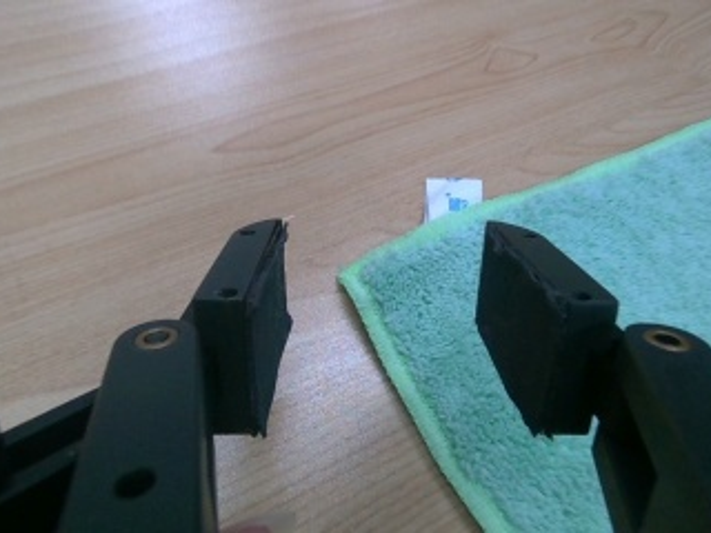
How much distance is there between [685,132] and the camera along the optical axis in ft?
0.69

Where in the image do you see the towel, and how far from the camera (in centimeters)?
(661,223), 18.5 centimeters

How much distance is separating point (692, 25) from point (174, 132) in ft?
0.90

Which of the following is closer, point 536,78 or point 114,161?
point 114,161

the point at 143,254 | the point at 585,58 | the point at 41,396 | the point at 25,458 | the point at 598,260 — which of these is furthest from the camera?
the point at 585,58

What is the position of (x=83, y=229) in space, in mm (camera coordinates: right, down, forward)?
(-84, -11, 148)

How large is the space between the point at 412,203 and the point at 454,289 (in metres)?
0.04

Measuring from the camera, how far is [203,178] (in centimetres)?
16.4

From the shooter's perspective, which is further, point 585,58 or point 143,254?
point 585,58

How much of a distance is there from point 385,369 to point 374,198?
0.06 meters

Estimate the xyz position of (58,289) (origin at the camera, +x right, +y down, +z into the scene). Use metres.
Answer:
(-0.086, 0.007, 0.138)

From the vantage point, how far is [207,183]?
163mm

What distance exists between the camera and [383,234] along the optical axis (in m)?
0.16

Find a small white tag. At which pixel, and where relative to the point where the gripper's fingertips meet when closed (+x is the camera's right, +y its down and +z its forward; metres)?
(452, 198), offset (0.031, -0.020, 0.067)

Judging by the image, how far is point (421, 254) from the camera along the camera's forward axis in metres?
0.16

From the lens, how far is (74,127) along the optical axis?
0.17 metres

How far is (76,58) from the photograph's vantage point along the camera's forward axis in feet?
0.60

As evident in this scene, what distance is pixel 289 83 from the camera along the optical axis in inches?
7.56

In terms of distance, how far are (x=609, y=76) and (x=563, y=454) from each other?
0.586ft
